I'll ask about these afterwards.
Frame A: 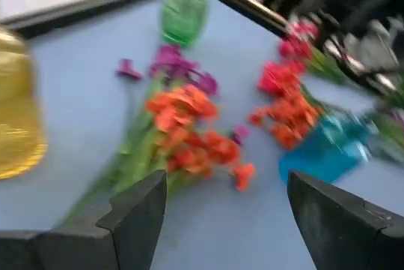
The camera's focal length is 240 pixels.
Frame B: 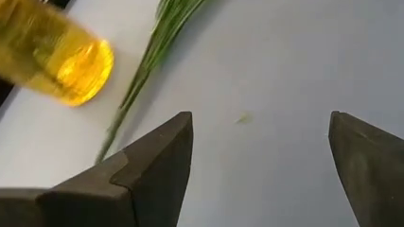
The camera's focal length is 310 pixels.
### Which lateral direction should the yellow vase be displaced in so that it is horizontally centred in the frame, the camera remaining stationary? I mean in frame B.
right

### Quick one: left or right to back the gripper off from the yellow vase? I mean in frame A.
right

